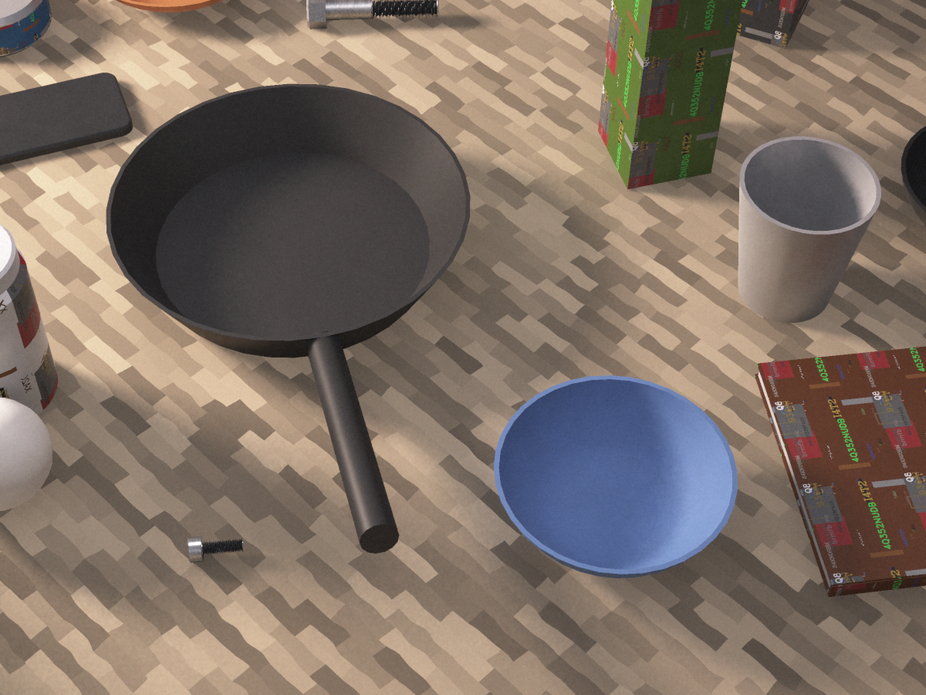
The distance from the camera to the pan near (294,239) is 108.4 cm.
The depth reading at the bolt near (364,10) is 122.7 cm.
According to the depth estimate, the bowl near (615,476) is 96.1 cm from the camera.
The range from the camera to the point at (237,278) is 106.1 cm.
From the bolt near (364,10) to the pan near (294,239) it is 23.8 cm.
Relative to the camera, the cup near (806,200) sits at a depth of 105.0 cm.
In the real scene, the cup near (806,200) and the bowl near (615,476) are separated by 23.9 cm, point to point.
